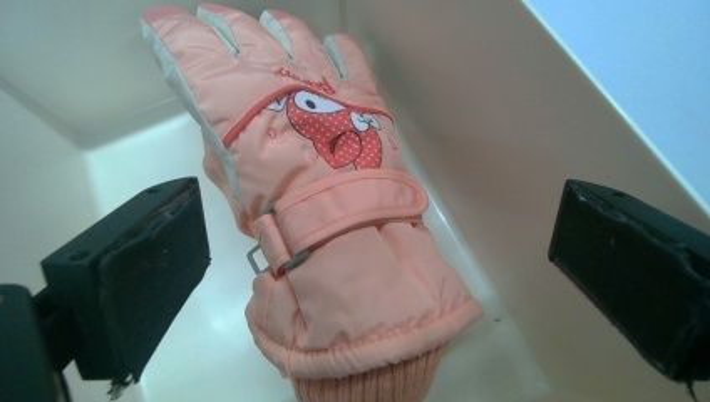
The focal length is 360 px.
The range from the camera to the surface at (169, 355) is 201 millimetres.
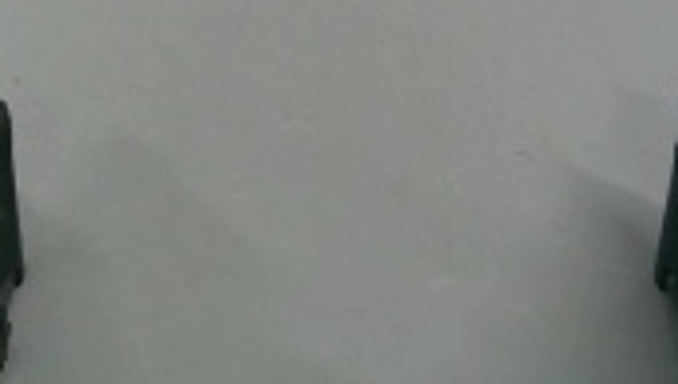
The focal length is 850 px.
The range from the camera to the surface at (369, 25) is 125 millimetres.
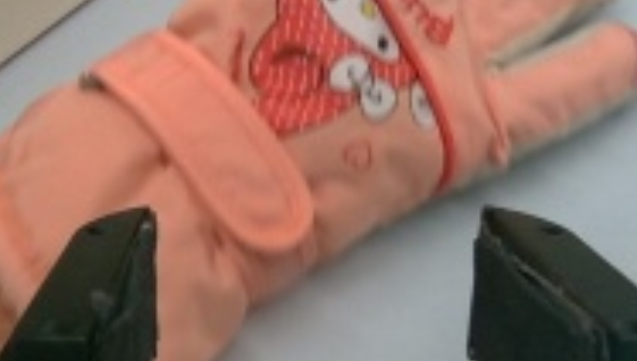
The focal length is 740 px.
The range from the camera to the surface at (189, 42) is 181 millimetres.
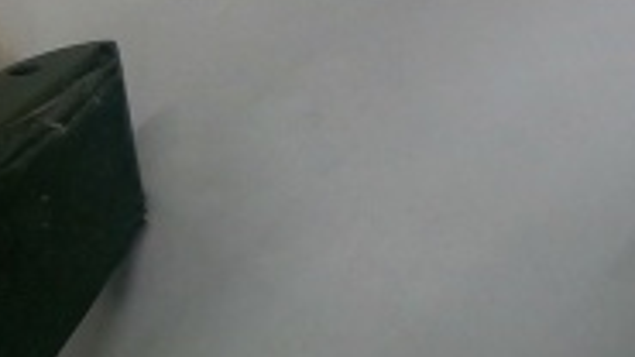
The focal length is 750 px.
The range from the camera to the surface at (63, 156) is 77 millimetres.
